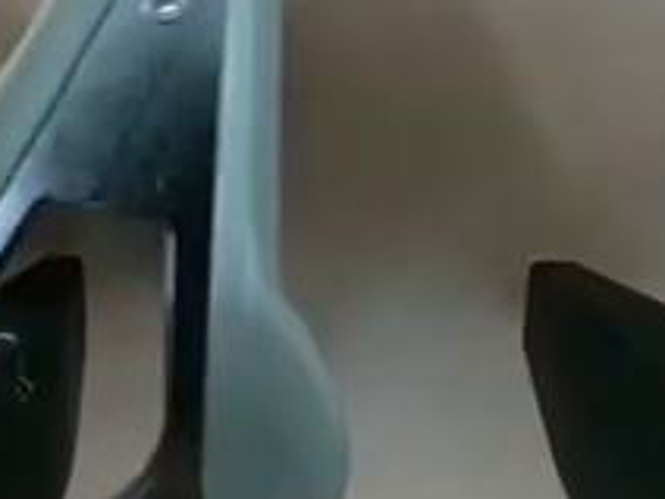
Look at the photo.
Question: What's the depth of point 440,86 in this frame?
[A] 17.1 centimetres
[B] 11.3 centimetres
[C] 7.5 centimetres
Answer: B

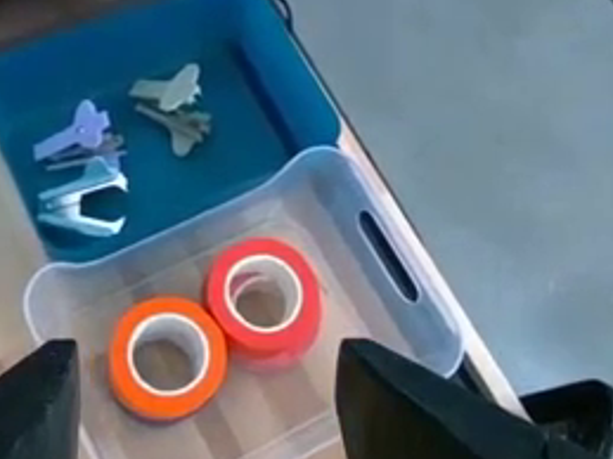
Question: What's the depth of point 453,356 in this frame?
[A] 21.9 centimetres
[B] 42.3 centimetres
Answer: B

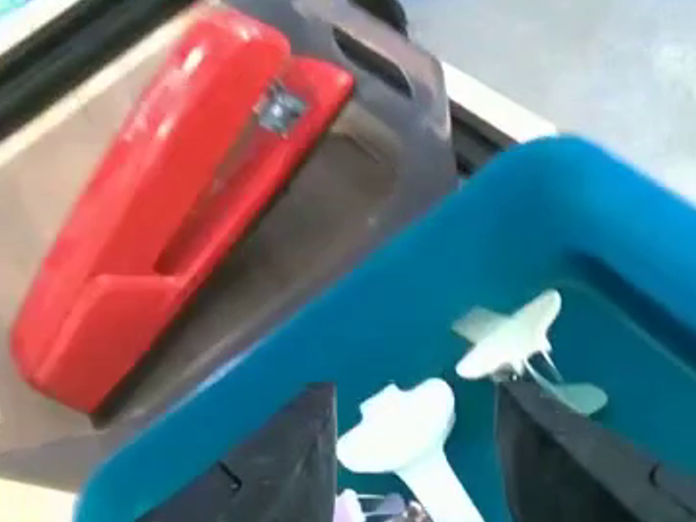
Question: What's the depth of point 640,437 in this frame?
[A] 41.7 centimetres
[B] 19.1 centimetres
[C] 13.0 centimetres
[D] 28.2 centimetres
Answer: B

